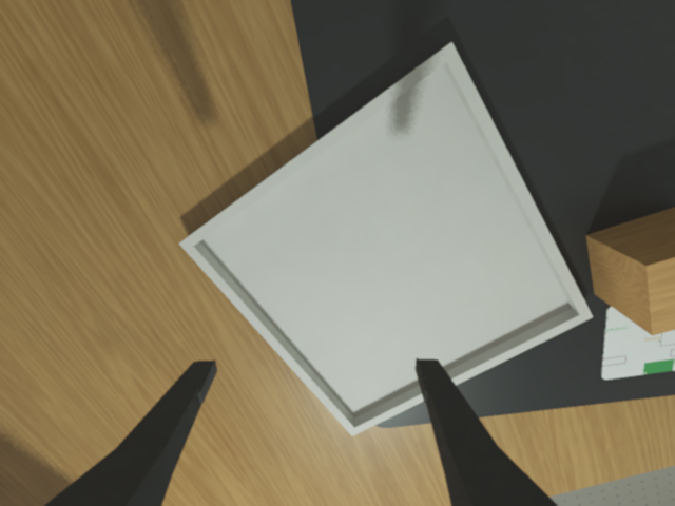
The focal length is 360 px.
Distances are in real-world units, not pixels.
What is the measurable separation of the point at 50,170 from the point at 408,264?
198 millimetres

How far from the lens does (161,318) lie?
220 mm

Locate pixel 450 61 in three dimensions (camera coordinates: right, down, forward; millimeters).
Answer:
(49, -83, 155)

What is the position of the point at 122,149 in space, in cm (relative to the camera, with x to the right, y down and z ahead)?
(-11.0, -5.3, 18.4)

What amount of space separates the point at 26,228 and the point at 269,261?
137mm

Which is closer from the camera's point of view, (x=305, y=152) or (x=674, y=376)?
(x=305, y=152)

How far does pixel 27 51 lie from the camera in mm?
168

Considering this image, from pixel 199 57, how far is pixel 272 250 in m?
0.099

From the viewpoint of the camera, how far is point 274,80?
17.1 cm

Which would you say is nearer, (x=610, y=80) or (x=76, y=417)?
(x=610, y=80)

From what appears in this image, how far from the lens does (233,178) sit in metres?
0.188

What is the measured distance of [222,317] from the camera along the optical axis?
21.9 cm

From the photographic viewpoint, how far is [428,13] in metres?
0.158

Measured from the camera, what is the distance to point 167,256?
0.673ft

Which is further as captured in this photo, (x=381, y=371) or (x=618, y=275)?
(x=381, y=371)

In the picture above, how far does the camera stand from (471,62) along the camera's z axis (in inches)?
6.50

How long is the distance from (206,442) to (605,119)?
31.2cm
